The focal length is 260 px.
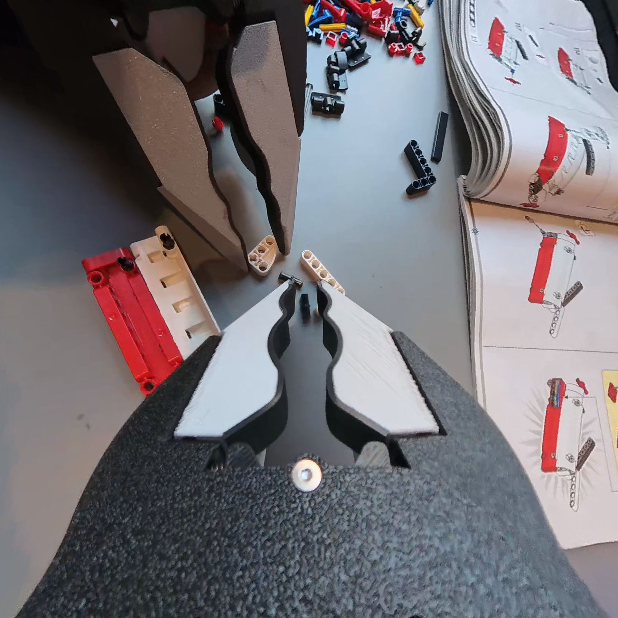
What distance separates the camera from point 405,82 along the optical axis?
22.1cm

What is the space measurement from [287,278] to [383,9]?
0.249 m

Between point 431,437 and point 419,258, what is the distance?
15.7 cm

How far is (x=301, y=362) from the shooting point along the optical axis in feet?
0.532

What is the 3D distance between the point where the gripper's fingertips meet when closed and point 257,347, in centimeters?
7.1

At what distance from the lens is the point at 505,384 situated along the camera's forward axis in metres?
0.188

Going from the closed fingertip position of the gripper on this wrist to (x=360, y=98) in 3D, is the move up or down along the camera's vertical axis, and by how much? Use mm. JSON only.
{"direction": "up", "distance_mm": 155}

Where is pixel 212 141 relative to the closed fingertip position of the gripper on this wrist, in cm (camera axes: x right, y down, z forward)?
(-6.5, -9.9, 2.3)

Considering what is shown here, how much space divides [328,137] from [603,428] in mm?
306

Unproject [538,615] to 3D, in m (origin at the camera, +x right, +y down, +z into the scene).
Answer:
(0.032, 0.043, 0.036)

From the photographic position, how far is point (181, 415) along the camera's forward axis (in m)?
0.067

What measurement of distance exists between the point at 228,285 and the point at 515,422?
219 millimetres

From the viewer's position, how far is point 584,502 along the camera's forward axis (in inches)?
7.27

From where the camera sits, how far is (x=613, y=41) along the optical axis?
0.301 meters

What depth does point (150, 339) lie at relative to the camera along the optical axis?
0.143m

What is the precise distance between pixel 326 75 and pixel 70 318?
0.808 feet

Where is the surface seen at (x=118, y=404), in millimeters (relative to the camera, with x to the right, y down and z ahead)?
(-101, 51, 138)

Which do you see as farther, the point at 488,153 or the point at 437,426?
the point at 488,153

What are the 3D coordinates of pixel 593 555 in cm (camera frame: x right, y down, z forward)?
(19.8, 17.2, 18.1)

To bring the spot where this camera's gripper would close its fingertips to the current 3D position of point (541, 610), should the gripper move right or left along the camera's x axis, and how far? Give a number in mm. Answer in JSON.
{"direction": "right", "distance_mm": 33}

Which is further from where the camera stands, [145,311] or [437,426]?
[145,311]

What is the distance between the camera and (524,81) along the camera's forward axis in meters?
0.221

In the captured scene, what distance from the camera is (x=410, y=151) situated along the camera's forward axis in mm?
202

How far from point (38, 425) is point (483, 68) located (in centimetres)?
38.7

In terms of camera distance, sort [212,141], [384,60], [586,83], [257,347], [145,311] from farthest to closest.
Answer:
1. [586,83]
2. [384,60]
3. [212,141]
4. [145,311]
5. [257,347]

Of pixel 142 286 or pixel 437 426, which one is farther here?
pixel 142 286

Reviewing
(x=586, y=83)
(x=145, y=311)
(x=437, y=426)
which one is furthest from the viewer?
(x=586, y=83)
